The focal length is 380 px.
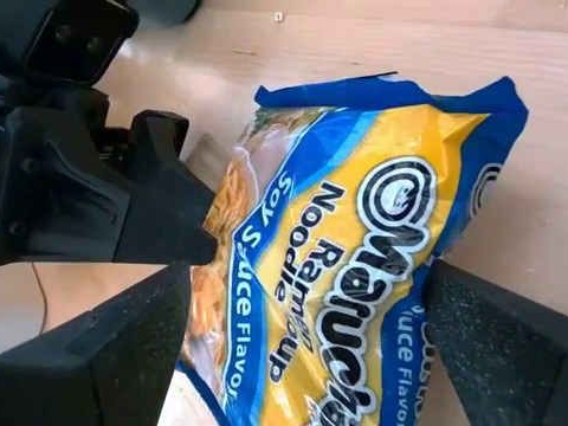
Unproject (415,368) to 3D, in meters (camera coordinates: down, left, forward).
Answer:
(0.043, -0.036, 0.108)

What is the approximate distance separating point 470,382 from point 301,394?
5.2 centimetres

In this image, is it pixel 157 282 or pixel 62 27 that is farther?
pixel 62 27

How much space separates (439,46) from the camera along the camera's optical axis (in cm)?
15.3

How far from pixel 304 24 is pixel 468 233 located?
147 mm

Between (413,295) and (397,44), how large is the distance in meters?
0.12

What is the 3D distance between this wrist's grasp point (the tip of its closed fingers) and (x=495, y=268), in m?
0.06

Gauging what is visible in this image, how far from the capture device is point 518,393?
70mm

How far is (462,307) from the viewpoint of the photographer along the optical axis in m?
0.09

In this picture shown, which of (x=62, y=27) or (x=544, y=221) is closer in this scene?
(x=544, y=221)

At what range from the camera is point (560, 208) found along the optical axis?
115mm

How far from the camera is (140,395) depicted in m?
0.07

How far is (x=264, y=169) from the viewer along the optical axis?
0.14 m

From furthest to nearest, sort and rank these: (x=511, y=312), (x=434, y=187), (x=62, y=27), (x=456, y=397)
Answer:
1. (x=62, y=27)
2. (x=456, y=397)
3. (x=434, y=187)
4. (x=511, y=312)

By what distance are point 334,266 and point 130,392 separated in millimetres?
60

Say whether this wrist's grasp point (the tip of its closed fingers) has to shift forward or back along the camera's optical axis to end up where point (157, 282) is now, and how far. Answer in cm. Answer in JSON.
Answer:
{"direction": "back", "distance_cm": 2.3}

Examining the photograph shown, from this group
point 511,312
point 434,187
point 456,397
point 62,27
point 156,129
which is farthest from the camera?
point 156,129

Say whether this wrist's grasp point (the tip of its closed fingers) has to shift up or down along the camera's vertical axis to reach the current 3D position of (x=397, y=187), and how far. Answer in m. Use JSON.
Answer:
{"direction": "up", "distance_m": 0.025}

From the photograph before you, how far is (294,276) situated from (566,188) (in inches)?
3.30

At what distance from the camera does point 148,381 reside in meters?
0.07

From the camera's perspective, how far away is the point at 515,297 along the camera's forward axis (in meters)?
0.08

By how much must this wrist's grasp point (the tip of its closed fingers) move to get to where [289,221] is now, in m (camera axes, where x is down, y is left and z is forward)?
(-0.016, 0.004, 0.011)

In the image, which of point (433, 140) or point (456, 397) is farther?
point (456, 397)

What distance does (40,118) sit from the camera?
135mm

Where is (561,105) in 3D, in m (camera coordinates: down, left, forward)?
(-0.033, -0.085, 0.121)

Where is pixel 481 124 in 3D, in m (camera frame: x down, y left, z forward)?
(-0.023, -0.050, 0.100)

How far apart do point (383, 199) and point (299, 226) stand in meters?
0.03
